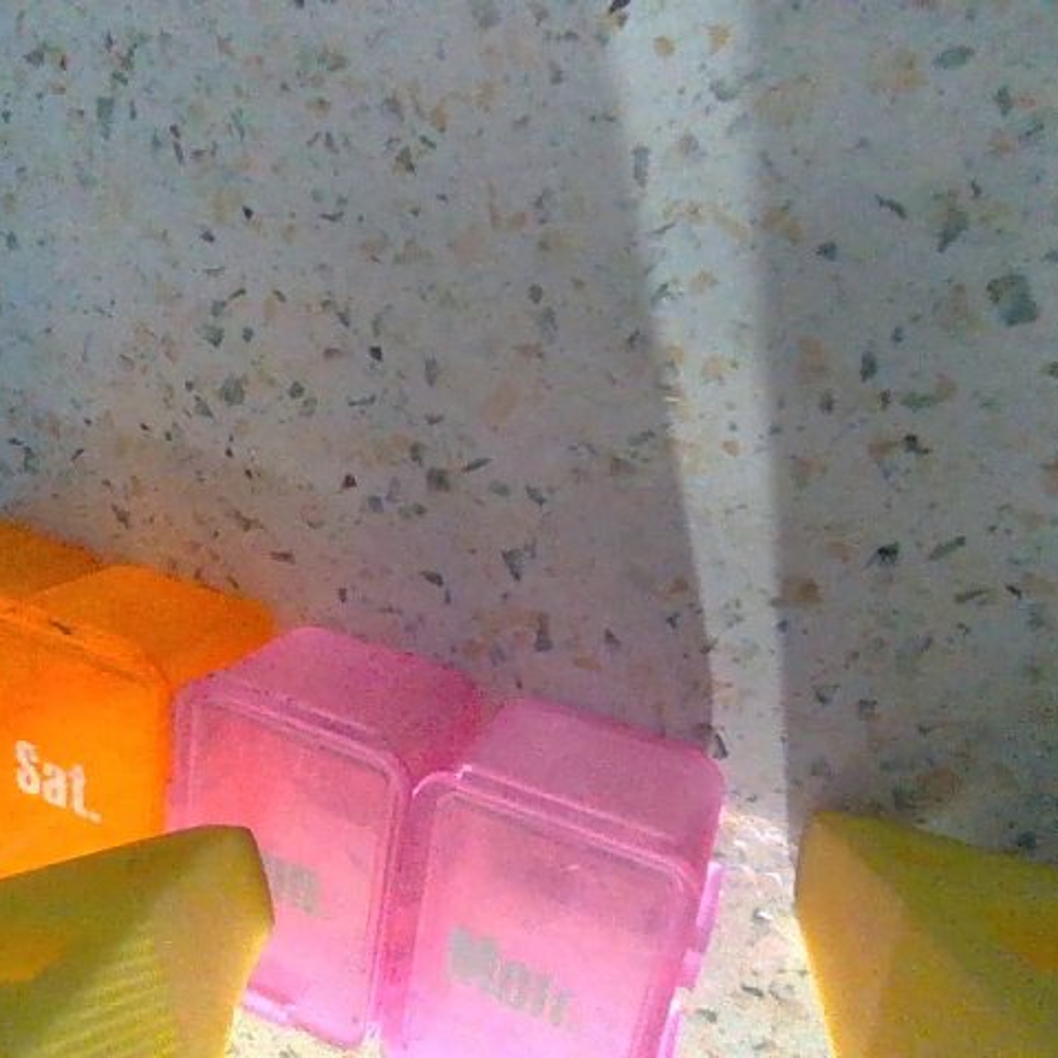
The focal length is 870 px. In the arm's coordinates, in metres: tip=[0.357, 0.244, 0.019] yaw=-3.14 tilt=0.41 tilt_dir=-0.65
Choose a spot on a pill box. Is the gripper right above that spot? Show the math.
Pill box: pixel (309, 743)
Spot straight below the gripper: (523, 858)
Error right in the picture ≈ -0.019 m
Error up in the picture ≈ 0.015 m
Picture right, in the arm's axes = (cos(yaw), sin(yaw)) = (cos(-3.14), sin(-3.14)) = (-1.000, -0.002)
Picture up, in the arm's axes = (-sin(yaw), cos(yaw)) = (0.002, -1.000)
Move = error right × picture right + error up × picture up = -0.019 × (-1.000, -0.002) + 0.015 × (0.002, -1.000) = (0.019, -0.015) m
New position = tip + move = (0.357, 0.244) + (0.019, -0.015) = (0.376, 0.229) m
Distance to move = √(0.019² + (-0.015)²) = 0.024 m
Lined up (within 0.02 m)? 0.024 ≥ 0.02, so no
